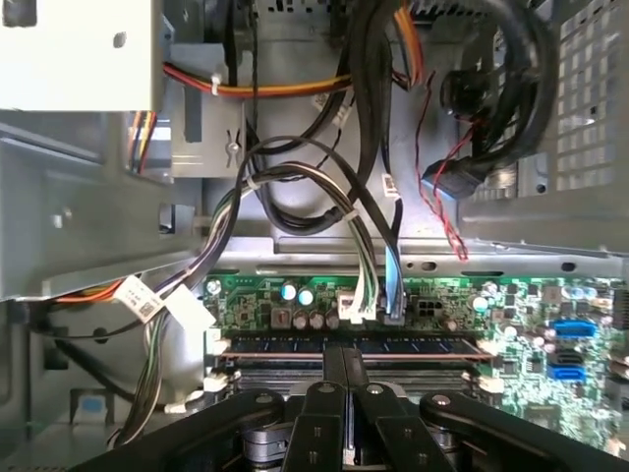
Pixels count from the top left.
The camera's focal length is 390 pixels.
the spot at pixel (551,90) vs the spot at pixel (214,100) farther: the spot at pixel (214,100)
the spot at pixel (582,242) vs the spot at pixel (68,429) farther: the spot at pixel (68,429)
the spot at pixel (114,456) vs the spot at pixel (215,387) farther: the spot at pixel (215,387)
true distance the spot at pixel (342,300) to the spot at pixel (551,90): 126 millimeters
